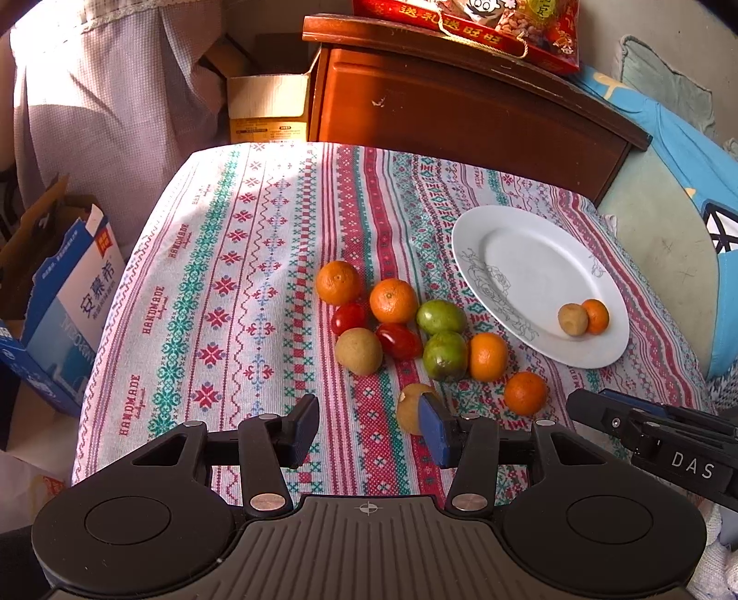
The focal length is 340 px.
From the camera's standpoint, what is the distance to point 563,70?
430 mm

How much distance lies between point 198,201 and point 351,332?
0.208 meters

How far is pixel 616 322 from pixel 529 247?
12.1 cm

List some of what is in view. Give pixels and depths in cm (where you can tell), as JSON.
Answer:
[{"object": "white plate", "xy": [521, 258], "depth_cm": 31.6}, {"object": "kiwi", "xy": [410, 408]}, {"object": "dark wooden cabinet", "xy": [461, 106], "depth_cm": 34.5}, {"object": "red gift bag", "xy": [466, 23]}]

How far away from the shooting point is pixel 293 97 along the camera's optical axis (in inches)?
16.95

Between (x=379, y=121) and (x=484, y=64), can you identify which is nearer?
(x=484, y=64)

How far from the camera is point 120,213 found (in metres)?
0.423

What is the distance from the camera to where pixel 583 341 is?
10.19 inches

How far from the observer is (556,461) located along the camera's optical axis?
0.069 m

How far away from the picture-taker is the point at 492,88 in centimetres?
32.2

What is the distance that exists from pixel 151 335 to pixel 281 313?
9.2cm

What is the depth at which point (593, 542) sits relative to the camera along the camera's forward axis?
0.042m

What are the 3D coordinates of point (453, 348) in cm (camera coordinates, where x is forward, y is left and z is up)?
(20.7, -5.1, -1.8)

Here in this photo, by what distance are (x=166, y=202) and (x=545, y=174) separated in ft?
1.572

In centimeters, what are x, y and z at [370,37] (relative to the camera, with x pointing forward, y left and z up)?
(26.7, 0.0, 29.0)

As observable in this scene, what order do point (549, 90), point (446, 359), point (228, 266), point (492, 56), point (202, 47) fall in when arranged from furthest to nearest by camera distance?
point (202, 47) > point (549, 90) > point (492, 56) > point (228, 266) > point (446, 359)

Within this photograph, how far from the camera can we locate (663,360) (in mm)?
275
